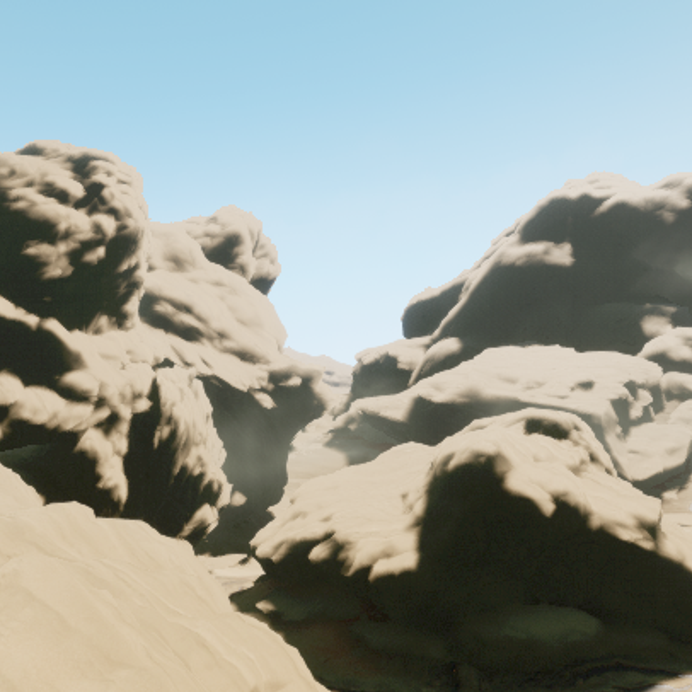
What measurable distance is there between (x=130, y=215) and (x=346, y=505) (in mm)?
30043

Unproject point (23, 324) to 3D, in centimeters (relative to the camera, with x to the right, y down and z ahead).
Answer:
(-2302, -149, 3617)

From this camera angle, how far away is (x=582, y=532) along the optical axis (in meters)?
30.5

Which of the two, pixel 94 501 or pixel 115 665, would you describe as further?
pixel 94 501

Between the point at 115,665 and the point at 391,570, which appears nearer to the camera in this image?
the point at 115,665

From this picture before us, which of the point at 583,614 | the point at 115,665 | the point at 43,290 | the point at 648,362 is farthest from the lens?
the point at 648,362

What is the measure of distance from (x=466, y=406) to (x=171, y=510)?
4127 centimetres

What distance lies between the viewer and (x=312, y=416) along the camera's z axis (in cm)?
6783

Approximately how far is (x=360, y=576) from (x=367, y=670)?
4.77 meters

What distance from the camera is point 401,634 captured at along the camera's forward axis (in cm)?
2942

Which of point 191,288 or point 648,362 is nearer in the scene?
point 191,288

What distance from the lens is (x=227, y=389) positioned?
61.3m

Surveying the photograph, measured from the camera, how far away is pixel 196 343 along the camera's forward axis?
64993mm

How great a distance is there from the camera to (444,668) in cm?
2760

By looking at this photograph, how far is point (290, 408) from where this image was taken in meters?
66.5

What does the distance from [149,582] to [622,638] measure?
26.8 m

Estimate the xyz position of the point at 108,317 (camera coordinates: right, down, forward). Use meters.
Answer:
(-19.91, -2.29, 43.36)

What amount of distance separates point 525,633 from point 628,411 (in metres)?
45.6

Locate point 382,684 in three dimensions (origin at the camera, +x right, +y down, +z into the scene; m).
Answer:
(1.73, 17.04, 26.97)

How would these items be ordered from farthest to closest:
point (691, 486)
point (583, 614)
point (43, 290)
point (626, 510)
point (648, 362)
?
1. point (648, 362)
2. point (691, 486)
3. point (43, 290)
4. point (626, 510)
5. point (583, 614)

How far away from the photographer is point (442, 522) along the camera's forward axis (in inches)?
1233

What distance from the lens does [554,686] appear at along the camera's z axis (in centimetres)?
2636

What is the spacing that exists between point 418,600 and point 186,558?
45.4 ft
